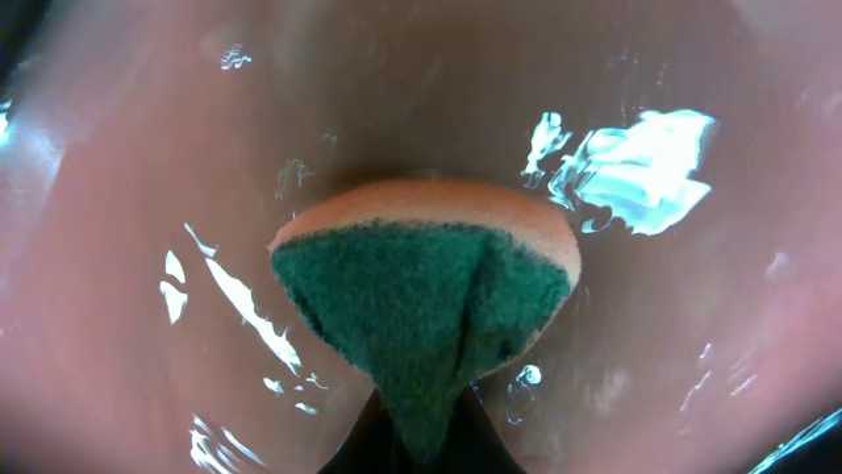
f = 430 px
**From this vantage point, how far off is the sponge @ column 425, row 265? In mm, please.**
Looks like 67 mm.

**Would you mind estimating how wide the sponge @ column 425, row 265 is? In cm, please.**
Something like 4.6 cm.

